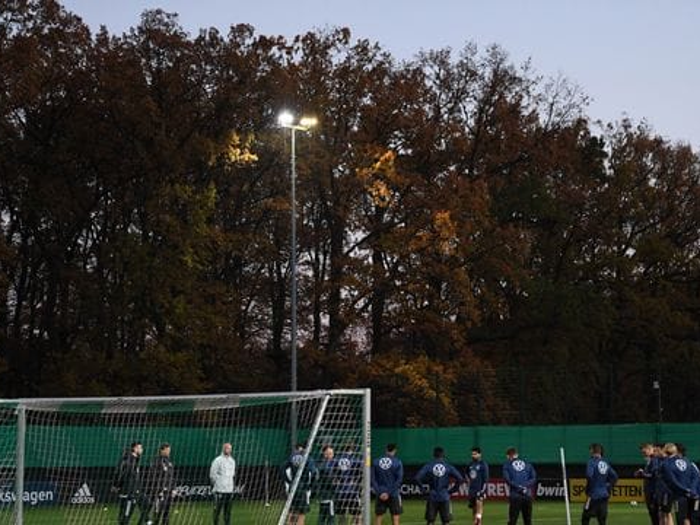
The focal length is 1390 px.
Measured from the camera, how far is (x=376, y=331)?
177 feet

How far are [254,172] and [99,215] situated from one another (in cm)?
608

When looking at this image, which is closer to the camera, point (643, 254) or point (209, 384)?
point (209, 384)

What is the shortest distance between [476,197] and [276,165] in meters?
7.73

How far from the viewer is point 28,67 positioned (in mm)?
46327

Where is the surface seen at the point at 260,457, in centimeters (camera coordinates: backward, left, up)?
(-3585, 231, -502)

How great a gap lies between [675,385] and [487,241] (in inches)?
362

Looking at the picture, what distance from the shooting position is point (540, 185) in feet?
193

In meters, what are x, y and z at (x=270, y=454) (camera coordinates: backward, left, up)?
(-36.57, 2.09, -5.04)

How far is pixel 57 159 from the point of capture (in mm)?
50608

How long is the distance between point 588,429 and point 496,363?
1524cm

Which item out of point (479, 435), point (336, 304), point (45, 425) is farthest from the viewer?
point (336, 304)

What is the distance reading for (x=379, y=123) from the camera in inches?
2111

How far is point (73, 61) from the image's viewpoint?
5082 centimetres

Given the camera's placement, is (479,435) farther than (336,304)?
No

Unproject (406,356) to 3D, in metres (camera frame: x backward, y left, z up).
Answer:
(-52.68, -2.13, -3.56)

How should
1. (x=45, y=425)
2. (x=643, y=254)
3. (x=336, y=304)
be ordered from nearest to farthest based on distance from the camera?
(x=45, y=425) → (x=336, y=304) → (x=643, y=254)

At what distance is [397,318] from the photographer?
2074 inches

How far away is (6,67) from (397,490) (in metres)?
25.5

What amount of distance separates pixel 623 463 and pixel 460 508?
20.5 feet

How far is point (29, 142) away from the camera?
50987mm

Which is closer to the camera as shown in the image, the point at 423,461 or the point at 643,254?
the point at 423,461

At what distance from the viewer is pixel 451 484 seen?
26320mm
